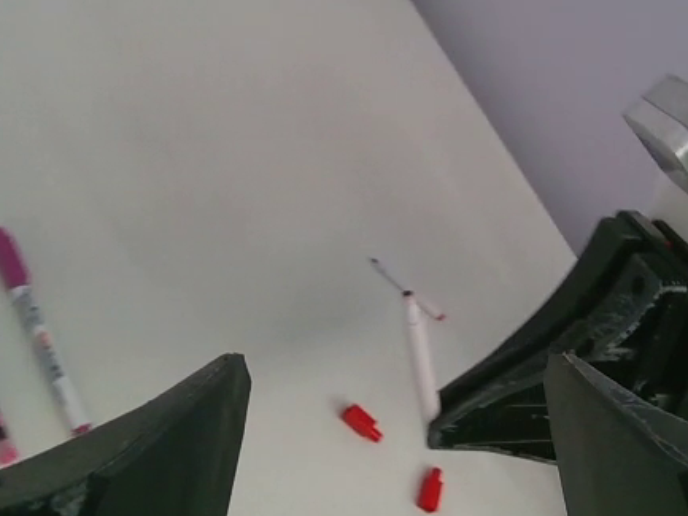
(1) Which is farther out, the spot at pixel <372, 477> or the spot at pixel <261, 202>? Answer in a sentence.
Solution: My answer is the spot at pixel <261, 202>.
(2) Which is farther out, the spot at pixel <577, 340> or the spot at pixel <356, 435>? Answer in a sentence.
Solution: My answer is the spot at pixel <356, 435>.
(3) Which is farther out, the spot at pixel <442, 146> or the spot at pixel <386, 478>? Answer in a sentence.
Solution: My answer is the spot at pixel <442, 146>.
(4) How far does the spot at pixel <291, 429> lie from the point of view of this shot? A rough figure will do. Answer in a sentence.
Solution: Its depth is about 435mm.
